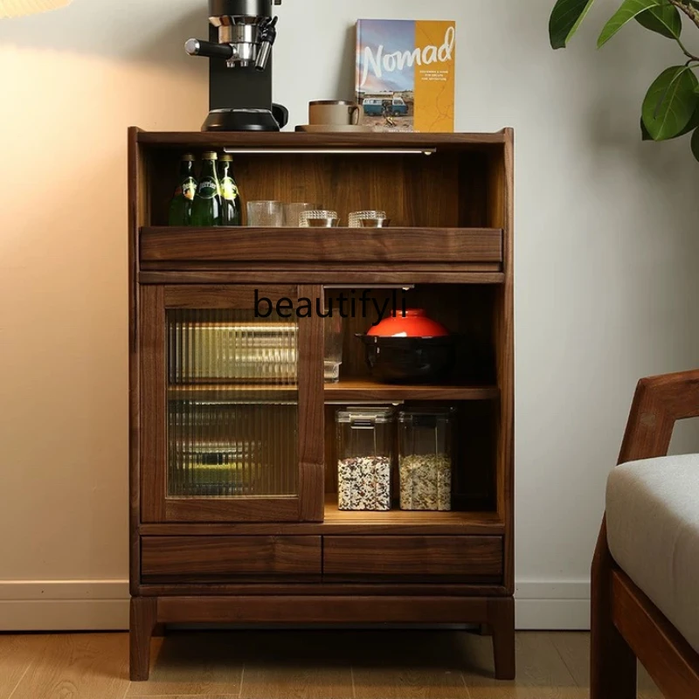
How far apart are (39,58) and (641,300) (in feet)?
5.66

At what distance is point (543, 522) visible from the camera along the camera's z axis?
274 centimetres

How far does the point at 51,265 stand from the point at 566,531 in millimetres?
1573

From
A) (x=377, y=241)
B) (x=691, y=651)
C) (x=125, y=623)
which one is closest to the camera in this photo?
(x=691, y=651)

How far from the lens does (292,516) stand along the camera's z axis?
233 cm

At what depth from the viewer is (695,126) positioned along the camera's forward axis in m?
2.46

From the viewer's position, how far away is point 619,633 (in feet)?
5.89

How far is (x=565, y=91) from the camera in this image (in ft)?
8.70

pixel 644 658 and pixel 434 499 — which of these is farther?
pixel 434 499

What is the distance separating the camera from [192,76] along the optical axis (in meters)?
2.62

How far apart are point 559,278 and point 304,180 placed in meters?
0.73

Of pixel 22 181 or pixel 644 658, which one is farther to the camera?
pixel 22 181

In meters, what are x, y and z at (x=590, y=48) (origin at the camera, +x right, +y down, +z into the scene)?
(0.64, -0.80, 2.64)

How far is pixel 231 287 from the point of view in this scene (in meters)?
2.30

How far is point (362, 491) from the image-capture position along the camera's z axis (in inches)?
96.5

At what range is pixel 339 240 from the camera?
90.1 inches

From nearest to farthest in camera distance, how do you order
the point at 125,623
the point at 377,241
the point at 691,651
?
1. the point at 691,651
2. the point at 377,241
3. the point at 125,623

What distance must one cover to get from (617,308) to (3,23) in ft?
5.89

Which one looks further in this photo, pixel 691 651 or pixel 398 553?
pixel 398 553

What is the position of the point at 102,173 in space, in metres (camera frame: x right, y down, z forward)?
(-0.66, -0.47, 2.64)

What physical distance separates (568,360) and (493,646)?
2.58ft

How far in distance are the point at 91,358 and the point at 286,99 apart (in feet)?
2.84

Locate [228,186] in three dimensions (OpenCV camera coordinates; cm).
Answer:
(-29, -39, 241)
